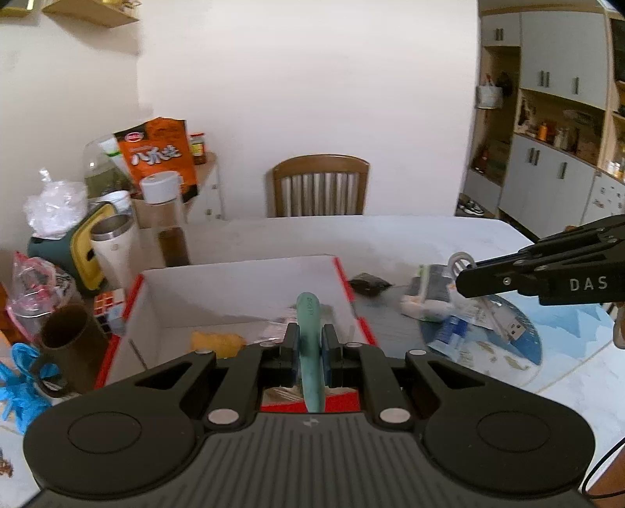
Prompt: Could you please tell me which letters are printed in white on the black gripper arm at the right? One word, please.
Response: DAS

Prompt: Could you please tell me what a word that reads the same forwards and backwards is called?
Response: It is called a palindrome.

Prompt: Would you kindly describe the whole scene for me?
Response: A black gripper reaches over a pale table, holding a teal, stick-like object above an open white box with red edges. Cups, bottles, bags and an orange snack packet crowd the left side, while a few packets lie to the right. Behind the table are a wooden chair, a plain wall and white cabinets.

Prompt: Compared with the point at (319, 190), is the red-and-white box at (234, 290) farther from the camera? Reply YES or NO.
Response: NO

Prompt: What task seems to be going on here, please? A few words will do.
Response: Moving items into or out of a box

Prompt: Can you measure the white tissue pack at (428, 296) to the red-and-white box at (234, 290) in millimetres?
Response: about 297 mm

